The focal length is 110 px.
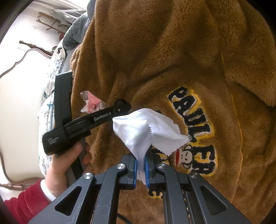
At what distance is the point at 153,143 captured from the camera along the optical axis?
105mm

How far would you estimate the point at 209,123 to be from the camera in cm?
14.4

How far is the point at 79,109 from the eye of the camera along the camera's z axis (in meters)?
0.301

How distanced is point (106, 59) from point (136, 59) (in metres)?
0.071

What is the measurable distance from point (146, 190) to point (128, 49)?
278 millimetres

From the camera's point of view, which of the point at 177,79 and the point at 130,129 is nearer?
the point at 130,129

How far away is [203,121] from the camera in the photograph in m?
0.151

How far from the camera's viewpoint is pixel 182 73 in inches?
6.48

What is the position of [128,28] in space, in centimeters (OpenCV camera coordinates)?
(-1.7, -14.8, 12.7)

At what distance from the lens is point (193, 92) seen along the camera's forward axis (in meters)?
0.158

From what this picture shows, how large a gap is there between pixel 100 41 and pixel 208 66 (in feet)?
0.700

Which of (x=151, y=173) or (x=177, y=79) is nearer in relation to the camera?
(x=151, y=173)

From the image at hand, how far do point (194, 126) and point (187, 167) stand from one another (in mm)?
71

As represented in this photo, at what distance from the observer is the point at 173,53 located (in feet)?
0.445

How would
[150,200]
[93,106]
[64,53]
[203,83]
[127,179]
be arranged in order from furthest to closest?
[64,53], [93,106], [150,200], [203,83], [127,179]

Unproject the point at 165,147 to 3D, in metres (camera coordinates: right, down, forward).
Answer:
(0.027, 0.029, 0.105)

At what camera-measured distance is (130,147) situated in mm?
99
